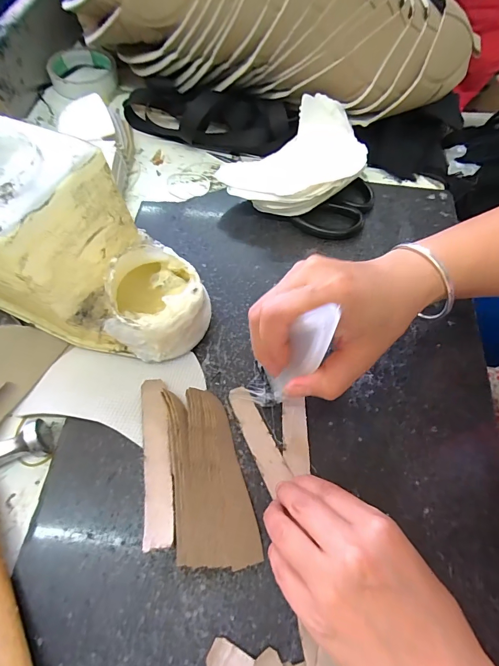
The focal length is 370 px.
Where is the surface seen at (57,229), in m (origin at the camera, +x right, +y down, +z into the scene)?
(-0.126, -0.068, 0.241)

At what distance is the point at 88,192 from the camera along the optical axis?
0.836ft

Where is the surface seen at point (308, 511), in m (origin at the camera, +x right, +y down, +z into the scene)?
(0.034, 0.103, 0.211)

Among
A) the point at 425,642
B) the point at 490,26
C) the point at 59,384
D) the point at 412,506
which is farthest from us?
the point at 490,26

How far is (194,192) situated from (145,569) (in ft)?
1.210

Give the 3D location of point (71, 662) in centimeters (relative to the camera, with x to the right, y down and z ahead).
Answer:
(-10.5, 19.5, 21.7)

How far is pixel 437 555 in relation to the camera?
0.830 ft

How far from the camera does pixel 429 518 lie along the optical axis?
0.263m

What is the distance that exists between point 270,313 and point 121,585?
0.200 metres

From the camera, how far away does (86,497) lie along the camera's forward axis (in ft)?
0.854

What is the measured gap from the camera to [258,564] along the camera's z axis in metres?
0.244

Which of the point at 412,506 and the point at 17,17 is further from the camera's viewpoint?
the point at 17,17

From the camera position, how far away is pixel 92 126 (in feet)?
1.351

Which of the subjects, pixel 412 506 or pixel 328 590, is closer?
pixel 328 590

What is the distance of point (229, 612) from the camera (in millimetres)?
234

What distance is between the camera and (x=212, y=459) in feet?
0.859

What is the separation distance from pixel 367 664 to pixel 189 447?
5.99 inches

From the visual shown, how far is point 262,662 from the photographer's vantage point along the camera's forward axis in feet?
0.701

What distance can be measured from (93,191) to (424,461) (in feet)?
1.039

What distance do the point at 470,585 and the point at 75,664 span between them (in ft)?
0.835

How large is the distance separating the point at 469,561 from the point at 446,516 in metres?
0.029

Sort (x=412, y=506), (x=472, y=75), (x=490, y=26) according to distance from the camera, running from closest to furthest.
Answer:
(x=412, y=506) < (x=490, y=26) < (x=472, y=75)

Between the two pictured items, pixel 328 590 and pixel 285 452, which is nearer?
pixel 328 590
